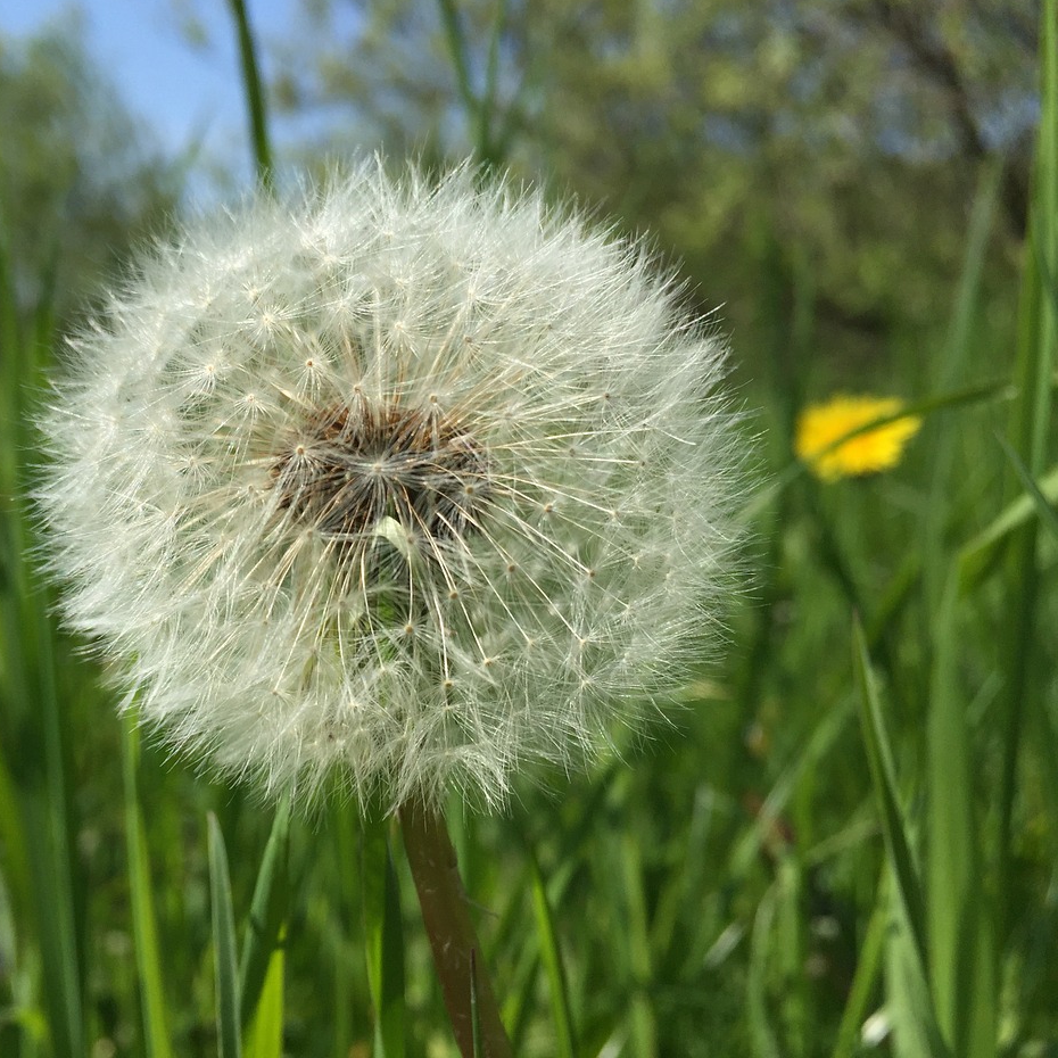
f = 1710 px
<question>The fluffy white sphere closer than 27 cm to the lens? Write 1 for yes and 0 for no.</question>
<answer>1</answer>
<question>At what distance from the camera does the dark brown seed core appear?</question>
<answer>Approximately 12.1 cm.</answer>
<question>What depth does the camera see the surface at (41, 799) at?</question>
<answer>Roughly 12.4 cm.</answer>
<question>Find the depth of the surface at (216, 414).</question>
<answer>The surface at (216, 414) sits about 12.9 cm away.</answer>
